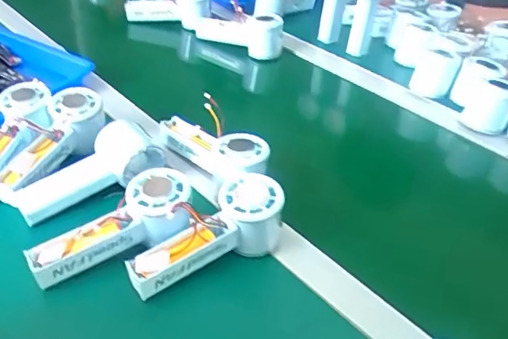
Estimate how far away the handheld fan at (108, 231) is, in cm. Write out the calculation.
Endpoints: (31, 273), (190, 184)
Physical size ~ 16.2 cm
Apparent size = sqrt((190 - 31)**2 + (273 - 184)**2) = 182 px
Focal length ~ 490 px
Depth = focal length * physical size / apparent size = 490 * 16.2 / 182 = 43.6 cm
